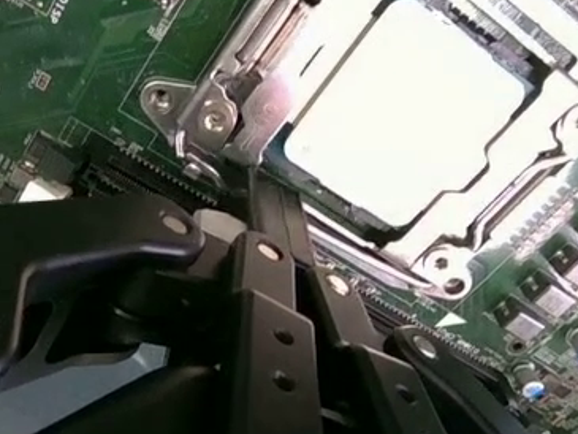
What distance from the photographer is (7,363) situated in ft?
0.22

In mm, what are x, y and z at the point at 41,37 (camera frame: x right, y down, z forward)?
(-55, -40, 136)

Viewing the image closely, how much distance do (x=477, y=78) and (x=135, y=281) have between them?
8.6cm

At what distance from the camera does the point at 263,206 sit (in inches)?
5.38

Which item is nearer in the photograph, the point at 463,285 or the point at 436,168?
the point at 436,168

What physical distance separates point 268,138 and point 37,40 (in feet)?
0.18

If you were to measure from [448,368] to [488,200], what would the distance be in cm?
5.8

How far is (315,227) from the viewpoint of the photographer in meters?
0.16

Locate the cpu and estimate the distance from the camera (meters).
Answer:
(414, 110), 0.143 meters

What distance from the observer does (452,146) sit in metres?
0.15

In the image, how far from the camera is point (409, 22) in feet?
0.44

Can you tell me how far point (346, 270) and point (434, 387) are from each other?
0.07 metres

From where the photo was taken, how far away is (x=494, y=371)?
19.2 centimetres

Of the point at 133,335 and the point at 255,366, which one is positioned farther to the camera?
the point at 133,335

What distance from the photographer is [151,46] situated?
0.458 feet

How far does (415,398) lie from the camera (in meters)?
0.09

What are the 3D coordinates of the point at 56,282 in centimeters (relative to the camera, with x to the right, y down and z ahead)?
(-3.3, 0.9, 8.7)

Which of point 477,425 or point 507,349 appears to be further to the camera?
point 507,349
